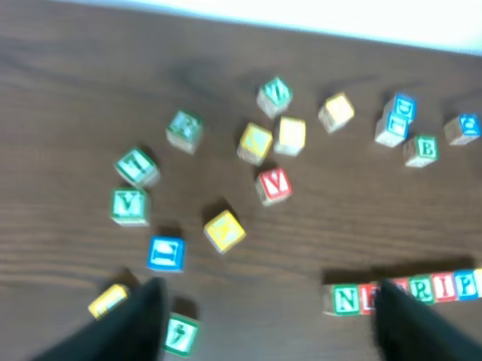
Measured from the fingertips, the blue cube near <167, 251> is 24cm away.
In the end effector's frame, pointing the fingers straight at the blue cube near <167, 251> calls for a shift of 10cm left and 13cm down.
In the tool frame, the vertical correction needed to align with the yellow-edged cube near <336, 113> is 3cm down.
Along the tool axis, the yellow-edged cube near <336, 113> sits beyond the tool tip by 33cm.
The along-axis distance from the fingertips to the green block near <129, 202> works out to 21cm.
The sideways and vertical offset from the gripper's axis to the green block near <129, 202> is 13cm left and 9cm down.
